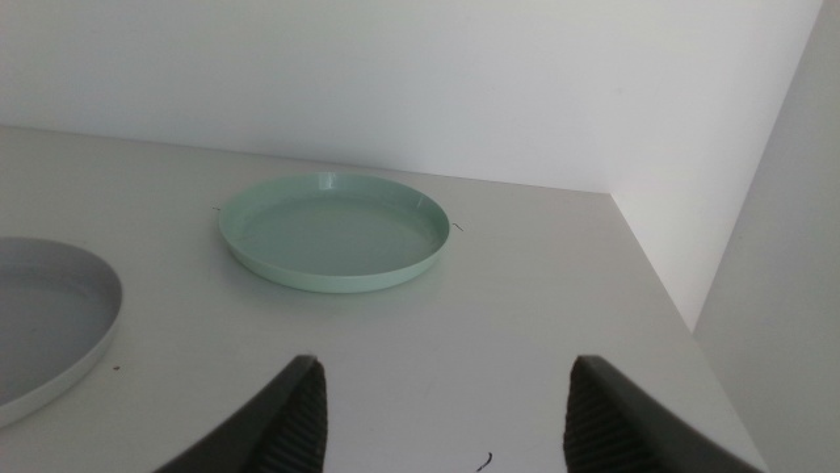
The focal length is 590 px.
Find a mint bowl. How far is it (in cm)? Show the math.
Position in the image: (335, 230)
Edge pixels: (221, 233), (449, 233)
Apparent span = 449 − 221 = 228 px
True span ≈ 17.9 cm
Depth = focal length × true span ÷ apparent span = 590 × 17.9 ÷ 228 = 46.3 cm
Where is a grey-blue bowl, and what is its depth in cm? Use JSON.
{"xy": [40, 322], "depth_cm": 36.0}
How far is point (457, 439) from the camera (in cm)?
31.3
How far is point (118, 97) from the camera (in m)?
0.62
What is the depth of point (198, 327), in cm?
37.5
